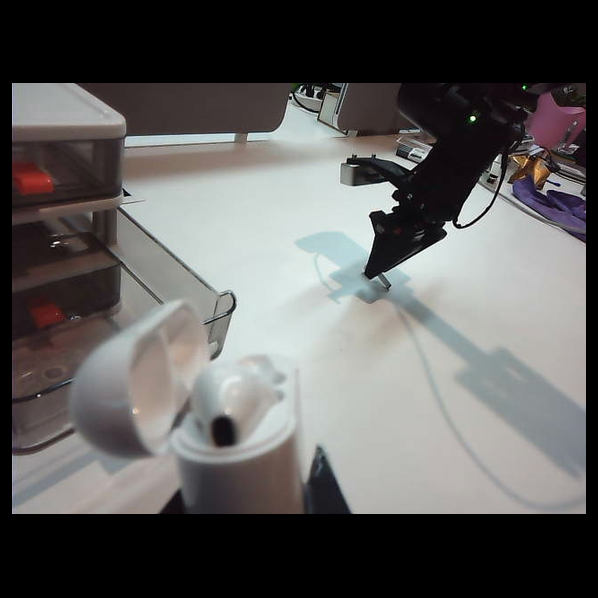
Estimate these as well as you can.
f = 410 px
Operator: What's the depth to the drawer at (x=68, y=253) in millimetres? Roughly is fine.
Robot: 296 mm
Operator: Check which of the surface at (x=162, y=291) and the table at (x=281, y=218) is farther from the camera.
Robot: The table at (x=281, y=218)
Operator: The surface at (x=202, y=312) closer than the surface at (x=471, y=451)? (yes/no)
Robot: Yes
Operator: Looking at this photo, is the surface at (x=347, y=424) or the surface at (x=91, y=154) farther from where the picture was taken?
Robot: The surface at (x=347, y=424)
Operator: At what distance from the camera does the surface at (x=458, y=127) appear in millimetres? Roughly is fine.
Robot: 388 mm
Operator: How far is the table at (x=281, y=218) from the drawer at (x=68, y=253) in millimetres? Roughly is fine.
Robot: 321 mm
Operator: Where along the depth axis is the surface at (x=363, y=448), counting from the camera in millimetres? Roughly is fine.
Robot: 302 mm
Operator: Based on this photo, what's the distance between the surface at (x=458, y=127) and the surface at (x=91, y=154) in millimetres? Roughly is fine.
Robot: 317 mm
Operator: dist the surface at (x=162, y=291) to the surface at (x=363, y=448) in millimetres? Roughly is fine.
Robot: 185 mm
